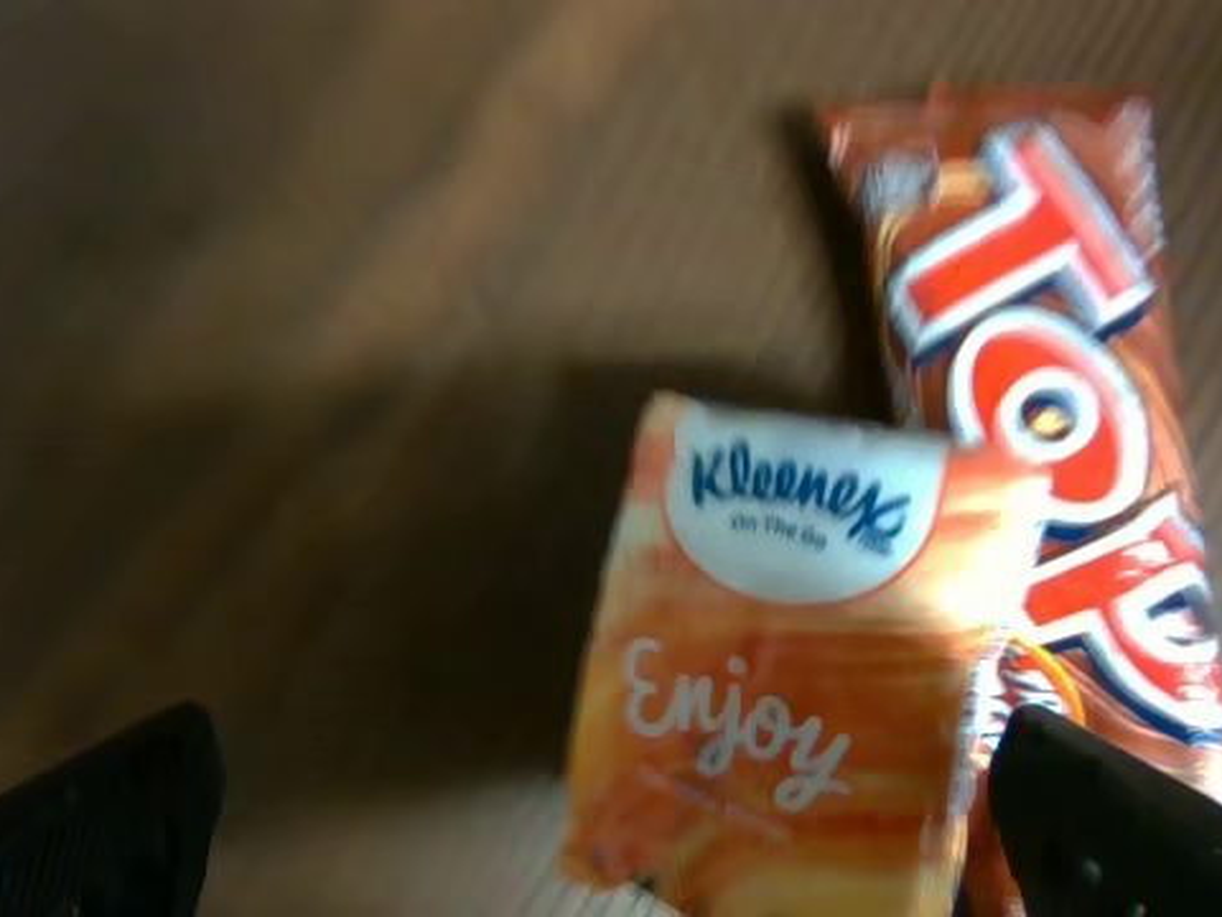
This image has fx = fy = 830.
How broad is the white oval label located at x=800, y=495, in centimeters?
Approximately 2 cm
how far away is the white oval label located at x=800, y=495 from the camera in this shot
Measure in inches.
Approximately 4 in
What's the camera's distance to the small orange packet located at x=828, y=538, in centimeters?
Approximately 10 cm
